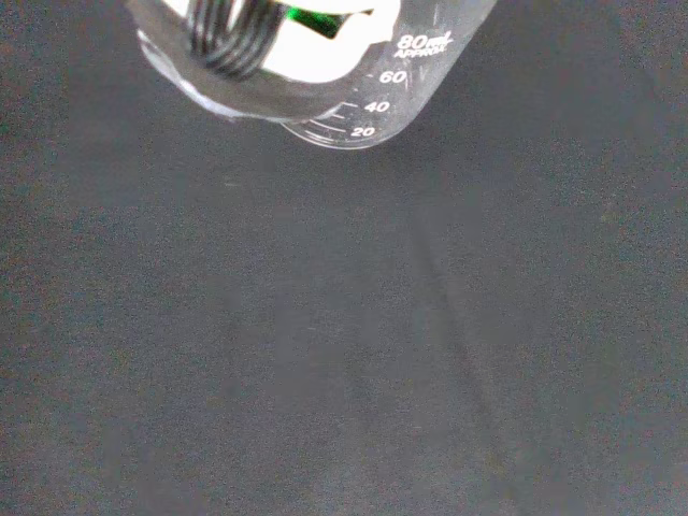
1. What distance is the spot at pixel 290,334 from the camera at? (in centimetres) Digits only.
28.7
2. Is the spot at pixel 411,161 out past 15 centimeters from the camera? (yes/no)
Yes.
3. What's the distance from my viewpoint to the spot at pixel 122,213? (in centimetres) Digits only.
28.7
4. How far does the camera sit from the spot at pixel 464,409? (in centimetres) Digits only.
29.7
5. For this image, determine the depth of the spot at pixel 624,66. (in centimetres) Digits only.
42.5
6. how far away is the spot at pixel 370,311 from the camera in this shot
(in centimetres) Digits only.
30.3
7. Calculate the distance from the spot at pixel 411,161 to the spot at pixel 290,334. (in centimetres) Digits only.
11.8
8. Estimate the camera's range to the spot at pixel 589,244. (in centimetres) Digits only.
35.8
